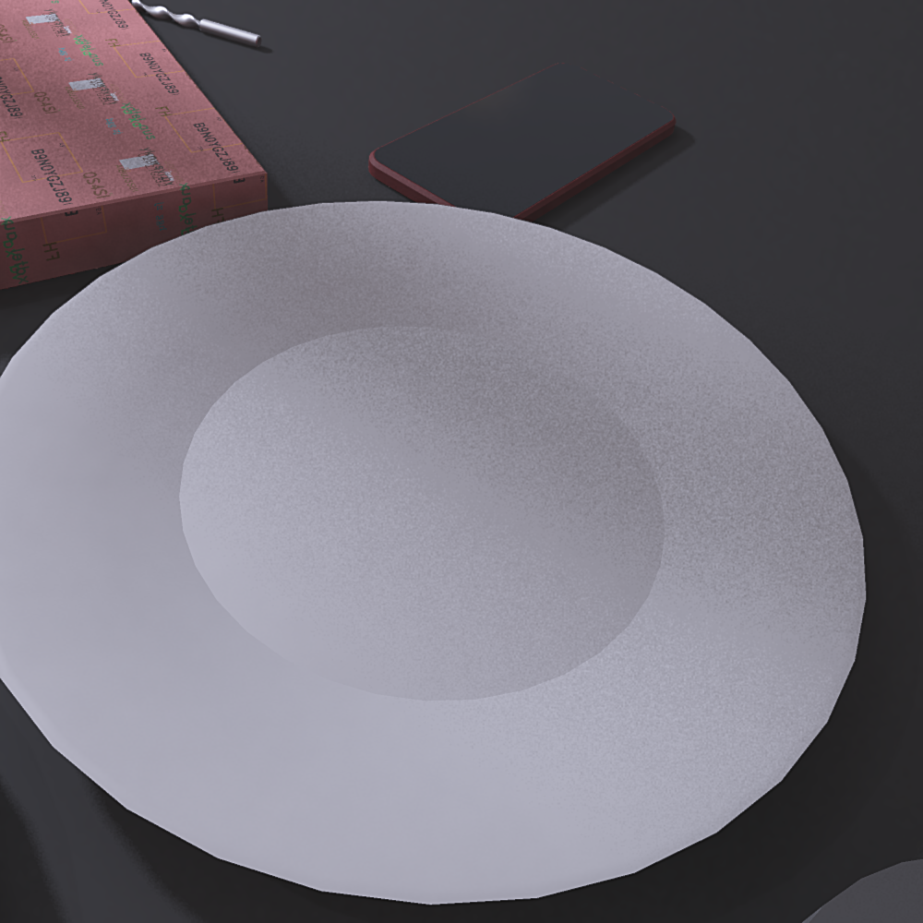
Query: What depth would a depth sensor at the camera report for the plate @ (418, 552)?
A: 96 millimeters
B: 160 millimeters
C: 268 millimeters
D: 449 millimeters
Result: C
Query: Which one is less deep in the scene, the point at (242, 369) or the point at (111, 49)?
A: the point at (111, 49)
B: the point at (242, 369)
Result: B
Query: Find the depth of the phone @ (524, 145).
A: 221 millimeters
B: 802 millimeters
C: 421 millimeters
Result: C
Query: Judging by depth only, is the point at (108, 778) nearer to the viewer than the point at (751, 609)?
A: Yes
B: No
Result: A
